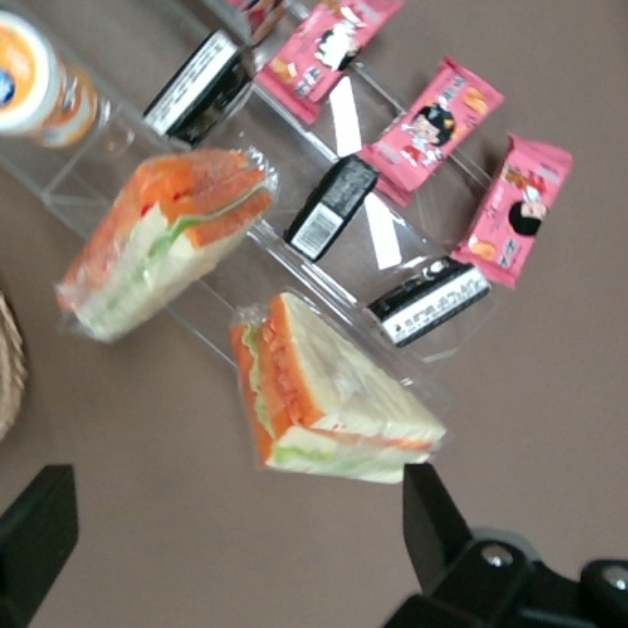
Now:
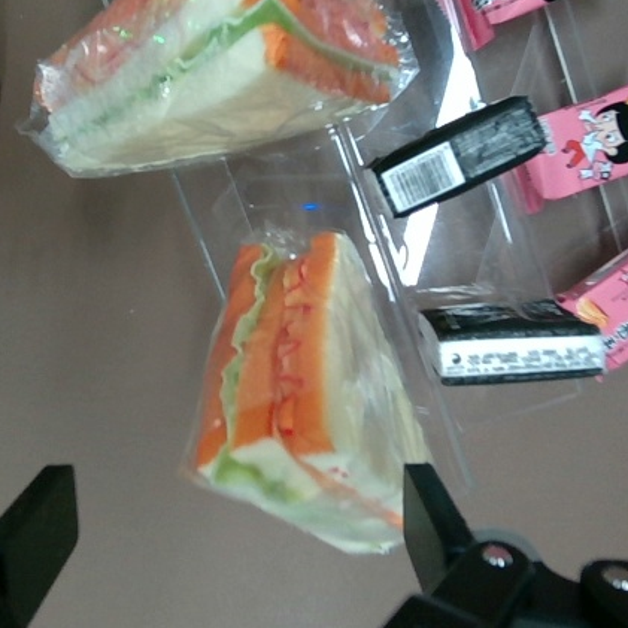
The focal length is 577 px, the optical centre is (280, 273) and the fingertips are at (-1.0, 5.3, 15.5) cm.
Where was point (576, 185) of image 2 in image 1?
[425, 172]
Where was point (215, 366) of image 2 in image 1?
[249, 406]
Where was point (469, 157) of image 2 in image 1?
[337, 204]
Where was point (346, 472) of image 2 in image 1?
[343, 423]
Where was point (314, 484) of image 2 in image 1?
[331, 440]
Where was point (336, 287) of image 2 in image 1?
[293, 327]
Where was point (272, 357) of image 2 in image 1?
[276, 385]
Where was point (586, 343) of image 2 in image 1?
[470, 276]
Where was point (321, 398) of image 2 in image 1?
[309, 392]
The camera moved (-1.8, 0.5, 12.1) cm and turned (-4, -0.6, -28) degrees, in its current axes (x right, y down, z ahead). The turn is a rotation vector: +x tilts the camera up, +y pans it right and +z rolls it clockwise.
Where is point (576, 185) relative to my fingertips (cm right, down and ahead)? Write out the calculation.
In image 1: (425, 172)
Lens distortion: small
With the camera's turn undone = (425, 172) rotated by (4, 0.6, 28) degrees = (473, 214)
Disparity in x = 473 - 576 = -103 px
Pixels from centre = 473 - 280 = 193 px
Depth = (focal length * move right - pixels from centre * move ahead) / disparity = (577 * (-1.8) - 193 * 12.1) / (-103) = (-1038.6 - 2335.3) / (-103) = -3373.9 / (-103) = 32.8 cm
Right of the camera: about 17.0 cm
Down from the camera: about -5.1 cm
Offset = (right, down, depth) - fingertips = (17.0, -5.1, 32.8) - (-1.0, 5.3, 15.5) = (18.0, -10.4, 17.3) cm
Between the fingers? no
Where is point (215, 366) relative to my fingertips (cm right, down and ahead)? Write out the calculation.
In image 1: (249, 406)
Lens distortion: small, but the parallax is too slight for a reliable depth
Depth by eye: about 19.5 cm
Right of the camera = (x - centre x) * depth / focal length = (215 - 280) * 19.5 / 577 = -2.2 cm
Down from the camera = (y - centre y) * depth / focal length = (366 - 273) * 19.5 / 577 = 3.1 cm
Offset = (right, down, depth) - fingertips = (-2.2, 3.1, 19.5) - (-1.0, 5.3, 15.5) = (-1.2, -2.2, 4.0) cm
Between the fingers? no
